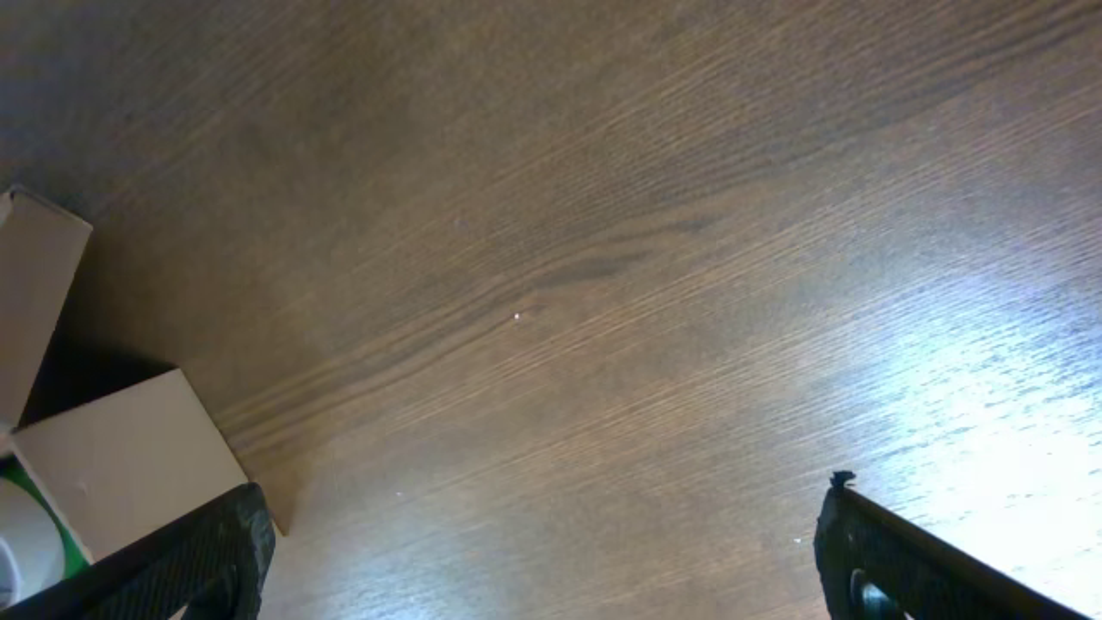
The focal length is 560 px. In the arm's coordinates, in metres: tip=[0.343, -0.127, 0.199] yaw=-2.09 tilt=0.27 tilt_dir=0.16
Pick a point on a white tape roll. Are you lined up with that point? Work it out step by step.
White tape roll: at (31, 551)
Where the gripper would land: (615, 290)
Offset right in the picture ≈ -0.336 m
Offset up in the picture ≈ -0.161 m
Picture right, in the arm's axes = (cos(yaw), sin(yaw)) = (cos(-2.09), sin(-2.09)) = (-0.496, -0.868)
Picture up, in the arm's axes = (-sin(yaw), cos(yaw)) = (0.868, -0.496)
Move = offset right * picture right + offset up * picture up = -0.336 * (-0.496, -0.868) + (-0.161) * (0.868, -0.496) = (0.027, 0.372) m
New position = tip + move = (0.343, -0.127) + (0.027, 0.372) = (0.370, 0.245) m
Distance to move = sqrt(0.027^2 + 0.372^2) = 0.373 m
Lined up (within 0.02 m)? 0.373 >= 0.02, so no
